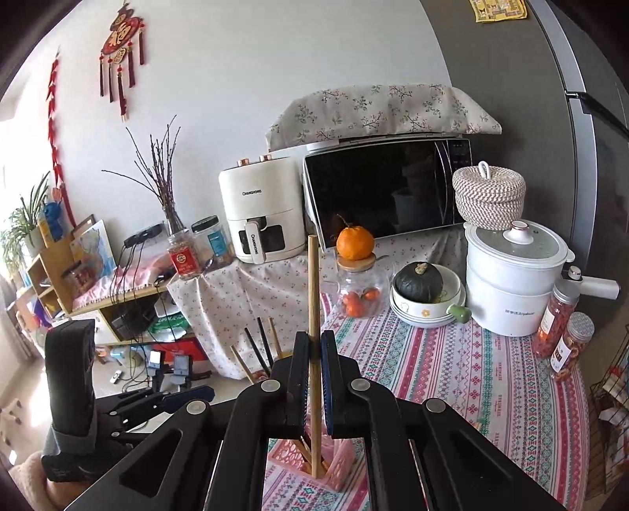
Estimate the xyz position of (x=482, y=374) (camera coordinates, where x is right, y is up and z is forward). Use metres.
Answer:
(0.289, -0.169, 0.323)

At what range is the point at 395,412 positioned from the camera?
6.4 centimetres

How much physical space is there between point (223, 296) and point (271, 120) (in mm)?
630

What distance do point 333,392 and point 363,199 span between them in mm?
545

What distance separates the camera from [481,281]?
37.2 centimetres

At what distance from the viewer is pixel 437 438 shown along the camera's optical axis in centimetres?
5.1

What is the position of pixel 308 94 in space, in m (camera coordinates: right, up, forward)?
(-0.016, 0.404, 0.428)

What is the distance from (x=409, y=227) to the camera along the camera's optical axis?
601 millimetres

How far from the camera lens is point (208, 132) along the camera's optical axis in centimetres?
72.0

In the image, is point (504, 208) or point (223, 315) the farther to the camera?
point (223, 315)

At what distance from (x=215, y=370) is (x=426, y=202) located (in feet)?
3.163

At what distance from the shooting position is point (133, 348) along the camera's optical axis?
0.894 meters

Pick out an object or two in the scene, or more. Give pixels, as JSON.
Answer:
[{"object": "pale wooden chopstick", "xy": [313, 299]}]

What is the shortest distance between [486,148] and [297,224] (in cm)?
64.8

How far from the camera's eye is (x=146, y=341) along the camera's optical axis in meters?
0.841

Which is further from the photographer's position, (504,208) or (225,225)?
(225,225)

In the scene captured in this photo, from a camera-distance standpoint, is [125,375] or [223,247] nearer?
[223,247]

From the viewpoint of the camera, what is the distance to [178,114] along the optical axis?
0.669 m
